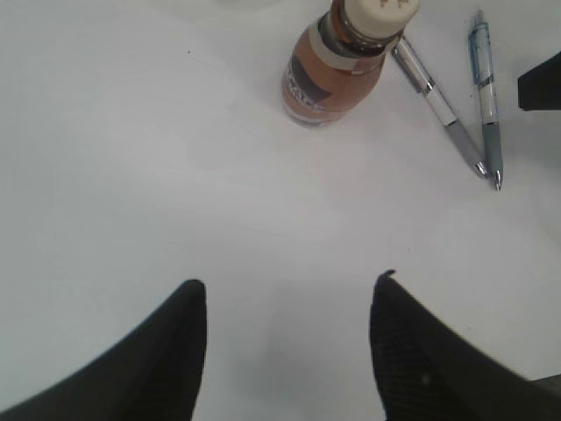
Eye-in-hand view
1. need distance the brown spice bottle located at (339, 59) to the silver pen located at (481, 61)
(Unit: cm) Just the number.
19.4
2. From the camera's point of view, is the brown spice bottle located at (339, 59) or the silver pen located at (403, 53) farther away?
silver pen
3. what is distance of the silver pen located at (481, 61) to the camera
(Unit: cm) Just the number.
36.4
